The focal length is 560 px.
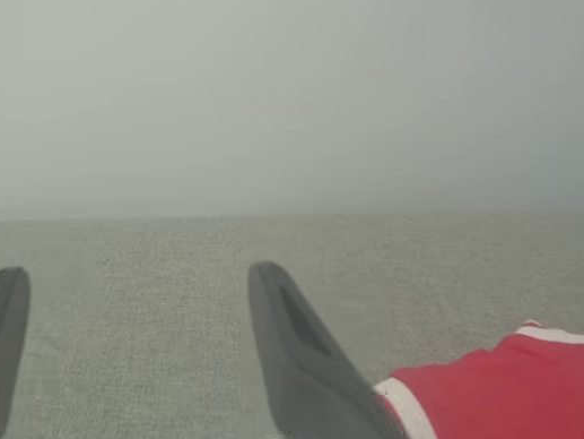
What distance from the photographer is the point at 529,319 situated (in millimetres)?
295

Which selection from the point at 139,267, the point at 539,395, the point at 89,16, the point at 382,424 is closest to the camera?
the point at 382,424

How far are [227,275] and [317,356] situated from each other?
9.87 inches

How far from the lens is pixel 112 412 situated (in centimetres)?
22.8

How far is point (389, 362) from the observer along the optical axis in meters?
0.26

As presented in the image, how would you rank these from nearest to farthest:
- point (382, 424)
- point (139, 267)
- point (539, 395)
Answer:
1. point (382, 424)
2. point (539, 395)
3. point (139, 267)

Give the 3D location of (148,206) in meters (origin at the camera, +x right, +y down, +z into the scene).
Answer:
(-0.154, -0.015, 0.585)

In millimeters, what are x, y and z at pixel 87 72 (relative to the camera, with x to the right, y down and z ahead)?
(-197, -145, 515)

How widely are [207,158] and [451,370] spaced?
370 millimetres

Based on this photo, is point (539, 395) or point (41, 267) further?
point (41, 267)

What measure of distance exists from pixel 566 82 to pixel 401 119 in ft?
0.47

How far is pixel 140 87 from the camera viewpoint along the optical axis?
0.53 m

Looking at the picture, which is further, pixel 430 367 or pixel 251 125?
pixel 251 125

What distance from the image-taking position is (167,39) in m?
0.51

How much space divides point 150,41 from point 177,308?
1.015 feet

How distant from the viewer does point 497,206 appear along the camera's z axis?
2.006 ft

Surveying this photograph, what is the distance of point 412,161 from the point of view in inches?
22.88

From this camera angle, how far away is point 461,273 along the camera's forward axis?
13.11 inches

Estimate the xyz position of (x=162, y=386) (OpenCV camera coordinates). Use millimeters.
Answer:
(-58, 76, 243)

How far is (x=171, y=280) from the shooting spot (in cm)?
32.2

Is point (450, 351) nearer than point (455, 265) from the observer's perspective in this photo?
Yes

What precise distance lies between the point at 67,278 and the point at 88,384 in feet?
0.32

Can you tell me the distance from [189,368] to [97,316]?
0.07 metres
